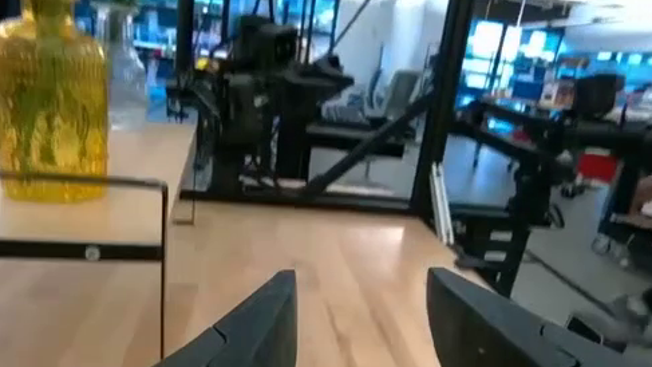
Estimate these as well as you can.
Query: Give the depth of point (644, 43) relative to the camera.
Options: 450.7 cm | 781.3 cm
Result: 450.7 cm
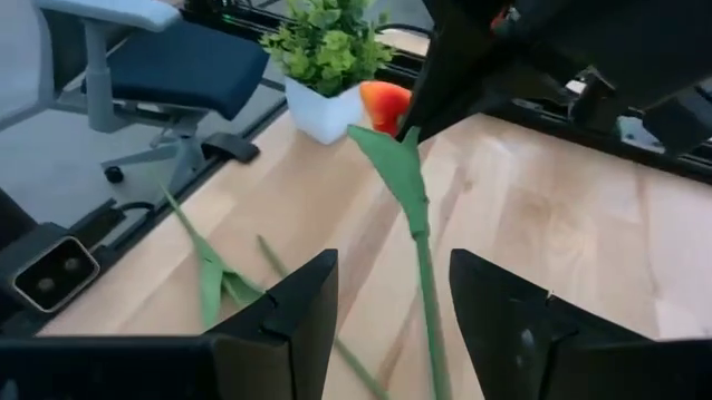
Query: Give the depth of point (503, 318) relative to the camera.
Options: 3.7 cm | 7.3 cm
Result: 7.3 cm
